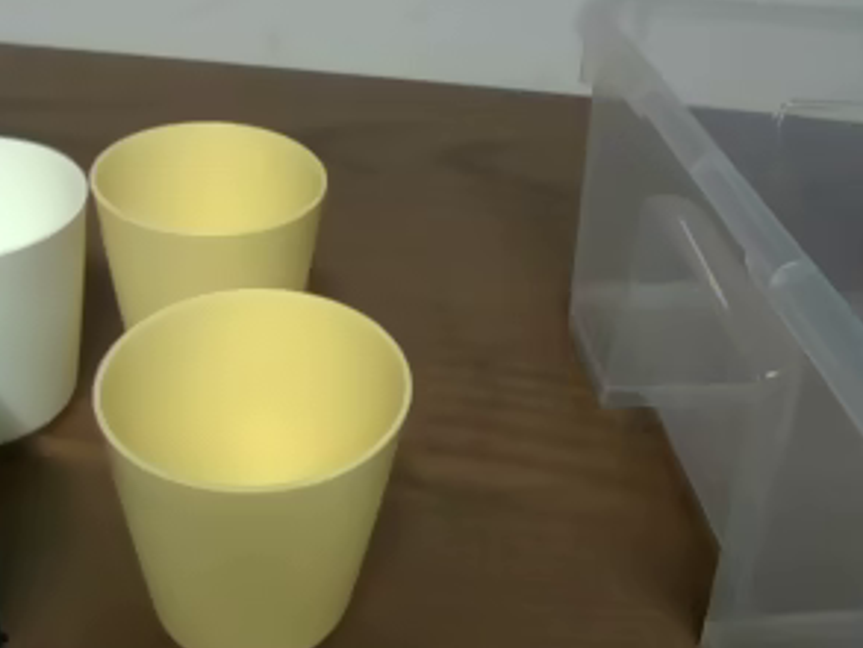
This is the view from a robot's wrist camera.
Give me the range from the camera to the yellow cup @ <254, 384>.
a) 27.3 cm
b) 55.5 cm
a
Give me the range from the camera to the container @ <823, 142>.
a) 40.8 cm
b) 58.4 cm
a
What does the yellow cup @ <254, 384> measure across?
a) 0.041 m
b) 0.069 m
b
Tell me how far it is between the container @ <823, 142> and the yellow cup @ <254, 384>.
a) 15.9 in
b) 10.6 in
b
